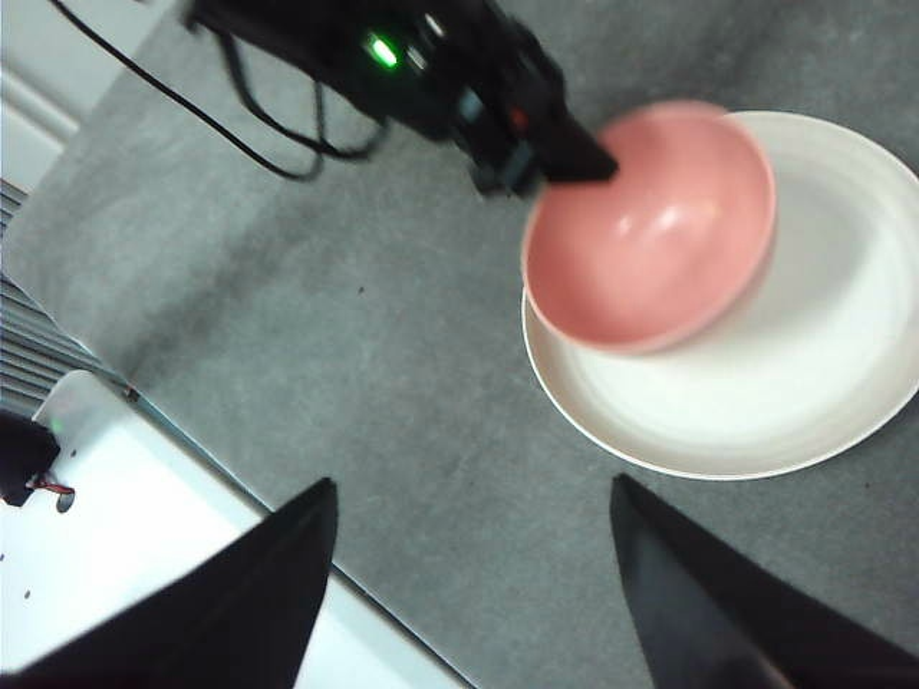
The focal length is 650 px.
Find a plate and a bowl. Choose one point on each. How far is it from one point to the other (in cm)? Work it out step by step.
Plate: pixel (804, 375), depth ≈ 31.3 cm
Bowl: pixel (648, 231), depth ≈ 33.9 cm
Offset across the image ≈ 10.0 cm
Depth offset = 33.9 − 31.3 = 2.6 cm
Distance = √(offset across the image² + depth offset²) = √(10.0² + 2.6²) = 10.3 cm
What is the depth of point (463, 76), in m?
0.265
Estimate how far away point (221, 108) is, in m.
0.625
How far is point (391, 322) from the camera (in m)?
0.435
